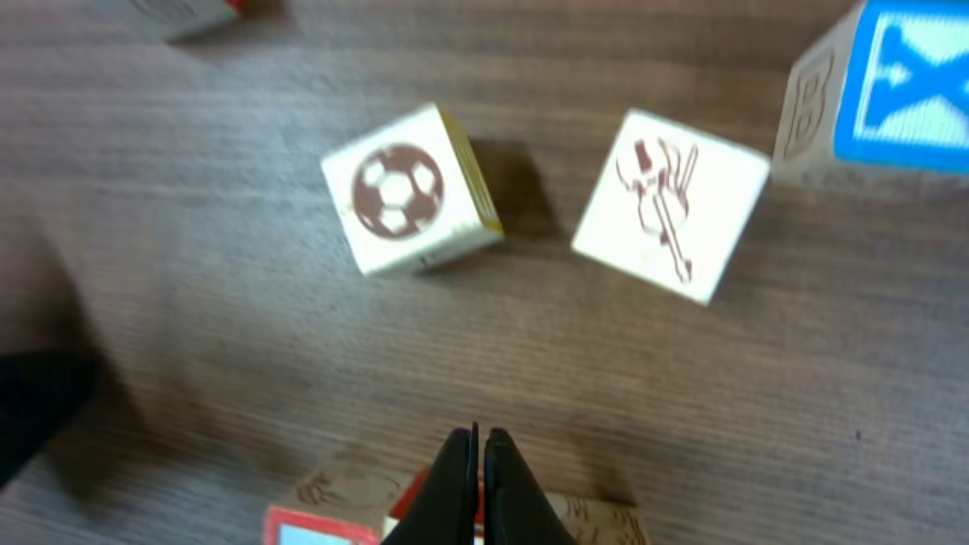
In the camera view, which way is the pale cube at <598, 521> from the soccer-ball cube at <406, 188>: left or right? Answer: right
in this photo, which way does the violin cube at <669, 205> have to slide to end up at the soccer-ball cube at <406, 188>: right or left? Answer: left
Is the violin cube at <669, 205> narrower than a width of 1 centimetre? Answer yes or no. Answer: No.
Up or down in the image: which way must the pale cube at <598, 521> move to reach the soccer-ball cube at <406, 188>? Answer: up
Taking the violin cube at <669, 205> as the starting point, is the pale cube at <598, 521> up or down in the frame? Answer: down
